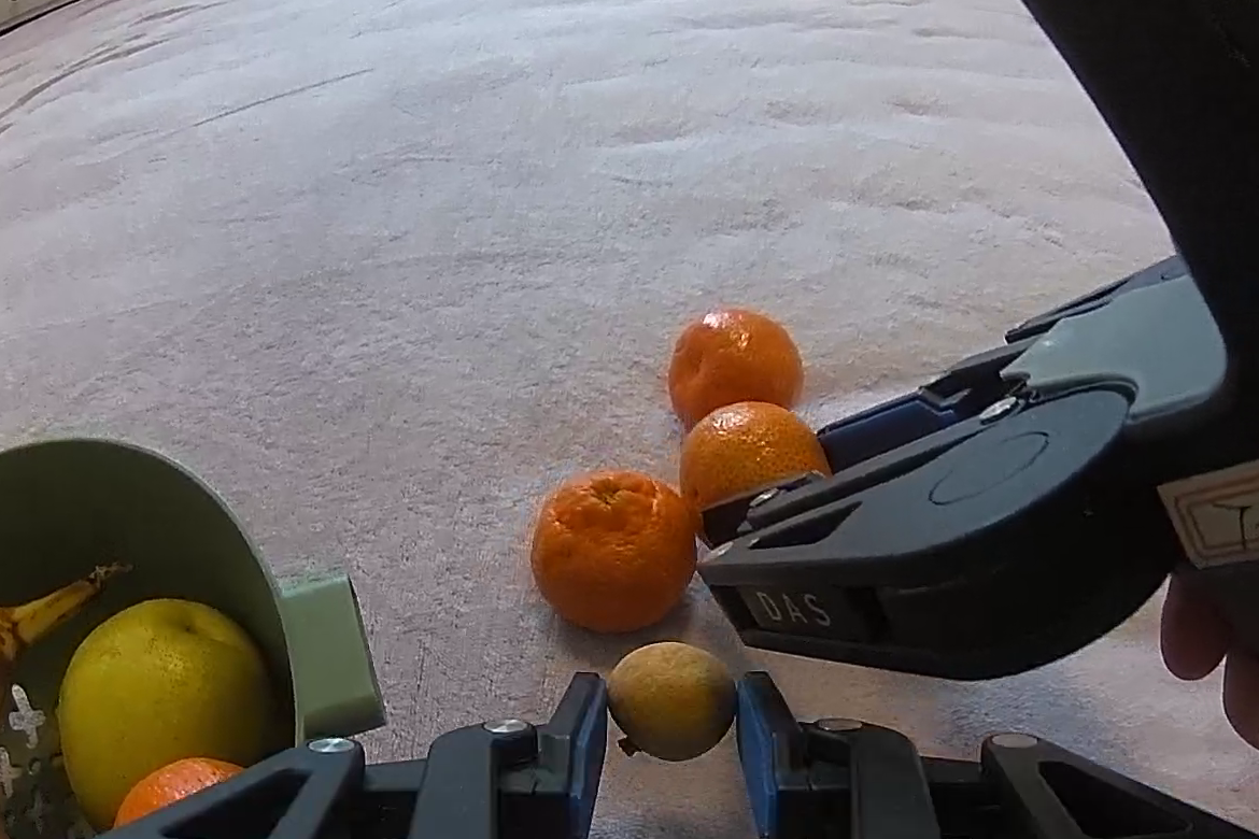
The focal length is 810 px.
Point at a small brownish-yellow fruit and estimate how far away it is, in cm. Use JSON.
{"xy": [674, 723], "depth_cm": 14.4}
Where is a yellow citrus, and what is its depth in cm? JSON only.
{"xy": [160, 709], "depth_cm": 14.7}
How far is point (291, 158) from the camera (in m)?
0.43
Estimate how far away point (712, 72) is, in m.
0.52
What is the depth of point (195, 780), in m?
0.13
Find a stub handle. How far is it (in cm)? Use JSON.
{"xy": [333, 655], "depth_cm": 13.7}
